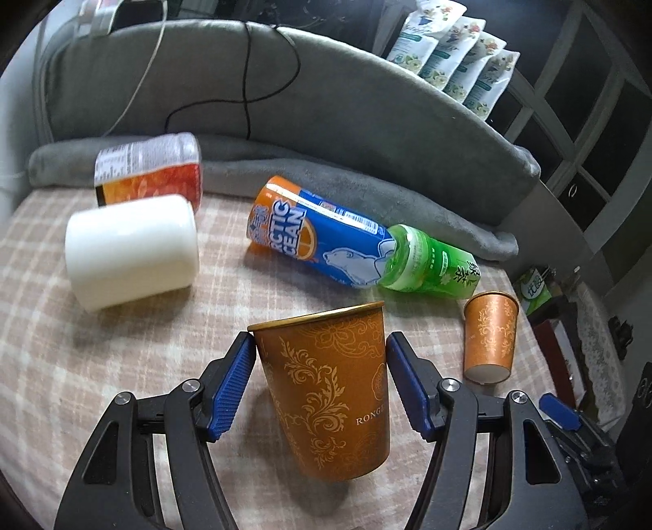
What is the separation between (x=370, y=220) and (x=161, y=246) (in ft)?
0.532

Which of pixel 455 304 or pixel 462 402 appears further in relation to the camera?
pixel 455 304

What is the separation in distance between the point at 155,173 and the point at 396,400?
0.868 feet

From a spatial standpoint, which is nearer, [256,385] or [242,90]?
[256,385]

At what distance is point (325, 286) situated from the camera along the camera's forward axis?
0.233m

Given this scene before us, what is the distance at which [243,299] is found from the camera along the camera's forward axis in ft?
0.641

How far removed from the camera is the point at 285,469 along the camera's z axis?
12.4cm

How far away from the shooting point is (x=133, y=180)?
14.4 centimetres

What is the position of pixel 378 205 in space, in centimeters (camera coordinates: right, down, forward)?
(7.1, -8.1, 30.0)

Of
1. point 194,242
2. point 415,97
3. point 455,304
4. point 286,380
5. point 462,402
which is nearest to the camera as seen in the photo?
point 462,402

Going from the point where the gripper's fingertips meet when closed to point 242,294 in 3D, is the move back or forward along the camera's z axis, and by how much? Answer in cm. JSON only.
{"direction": "forward", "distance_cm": 6.7}

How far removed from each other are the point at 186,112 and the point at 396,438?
1.254ft

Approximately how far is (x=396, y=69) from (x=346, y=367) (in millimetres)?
298

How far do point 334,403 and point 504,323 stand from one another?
0.210 metres

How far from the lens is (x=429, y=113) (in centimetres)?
24.4

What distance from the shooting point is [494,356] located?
18.4 centimetres

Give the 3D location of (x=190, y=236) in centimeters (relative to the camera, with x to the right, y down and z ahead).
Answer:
(-8.4, -2.2, 14.6)

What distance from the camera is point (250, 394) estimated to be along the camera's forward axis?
15.2 centimetres

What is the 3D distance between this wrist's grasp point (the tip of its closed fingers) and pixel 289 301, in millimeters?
84

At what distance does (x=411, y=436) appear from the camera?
162 millimetres

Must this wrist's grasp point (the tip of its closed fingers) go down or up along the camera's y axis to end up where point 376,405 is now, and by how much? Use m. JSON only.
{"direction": "down", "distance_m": 0.024}

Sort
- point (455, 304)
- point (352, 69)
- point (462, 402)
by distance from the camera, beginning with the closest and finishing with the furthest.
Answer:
point (462, 402), point (352, 69), point (455, 304)

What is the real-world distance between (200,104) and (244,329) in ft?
0.802

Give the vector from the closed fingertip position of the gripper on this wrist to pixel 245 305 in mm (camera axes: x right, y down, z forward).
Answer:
(-61, -7, 62)

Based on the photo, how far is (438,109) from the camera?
239 mm

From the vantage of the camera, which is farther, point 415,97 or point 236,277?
point 415,97

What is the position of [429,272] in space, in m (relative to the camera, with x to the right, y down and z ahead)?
(0.101, 0.001, 0.220)
